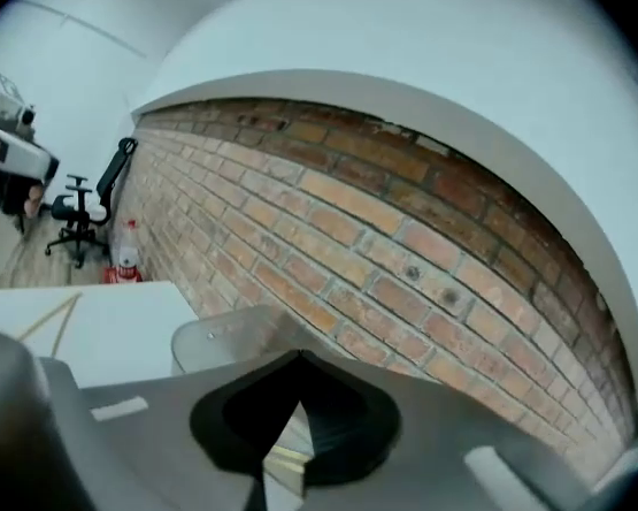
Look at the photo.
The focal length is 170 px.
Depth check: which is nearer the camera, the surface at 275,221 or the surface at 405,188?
the surface at 405,188
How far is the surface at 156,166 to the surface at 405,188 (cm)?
~116.6 cm
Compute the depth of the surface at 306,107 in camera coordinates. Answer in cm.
~38.6 cm
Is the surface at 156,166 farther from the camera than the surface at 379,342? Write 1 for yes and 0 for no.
1
